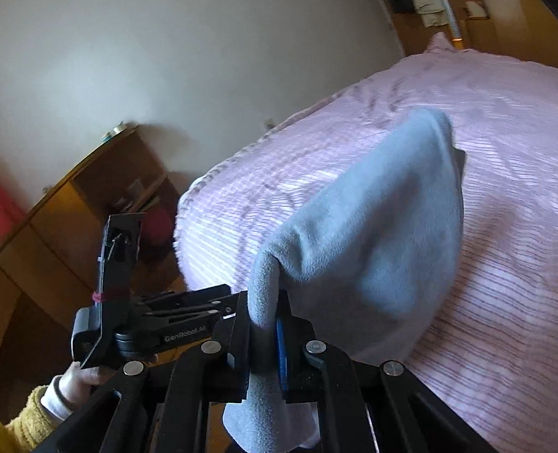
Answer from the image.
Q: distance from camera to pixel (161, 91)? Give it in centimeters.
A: Around 120.0 cm.
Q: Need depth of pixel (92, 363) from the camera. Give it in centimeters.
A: It's 14.7 cm away.
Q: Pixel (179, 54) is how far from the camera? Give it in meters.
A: 1.175 m, roughly.
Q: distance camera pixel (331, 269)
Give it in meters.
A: About 0.114 m.
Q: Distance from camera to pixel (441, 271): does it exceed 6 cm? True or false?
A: true
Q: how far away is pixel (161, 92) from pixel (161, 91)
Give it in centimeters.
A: Just about 0.6 cm.
